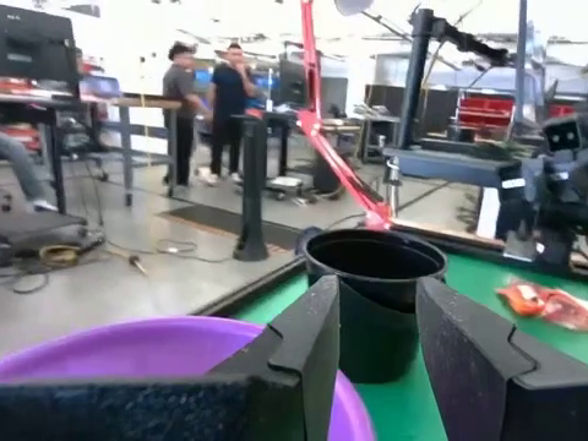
<question>If the image were flipped so that left becomes right, which side of the purple cup located at column 175, row 347 would the black cup located at column 377, row 261 be on, left or right?</question>
<answer>Left.</answer>
<question>If the black cup located at column 377, row 261 is towed to the right on screen, is it being pulled toward the purple cup located at column 175, row 347?</question>
<answer>No.</answer>
<question>Ranking the objects by how close they appear to the image's bottom edge, closest first, does the black cup located at column 377, row 261 rank above the purple cup located at column 175, row 347?</question>
<answer>No.</answer>
<question>Would the purple cup located at column 175, row 347 have a bigger row number than the black cup located at column 377, row 261 in an image array where row 0 is the top?</question>
<answer>Yes.</answer>
